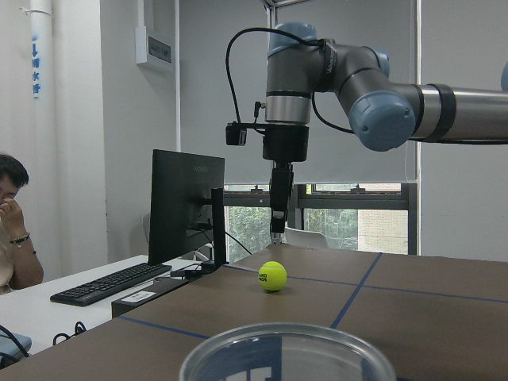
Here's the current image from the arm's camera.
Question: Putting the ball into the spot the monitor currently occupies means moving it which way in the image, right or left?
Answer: left

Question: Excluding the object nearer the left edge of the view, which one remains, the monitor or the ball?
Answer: the ball

